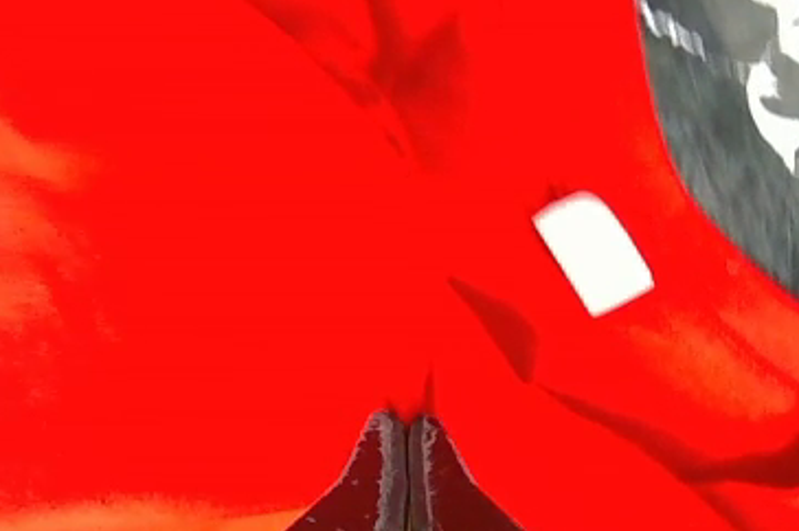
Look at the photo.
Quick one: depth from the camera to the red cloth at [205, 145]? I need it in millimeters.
Approximately 201 mm.
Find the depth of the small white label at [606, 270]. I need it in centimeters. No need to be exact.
Approximately 20 cm.
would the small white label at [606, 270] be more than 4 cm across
Nope.
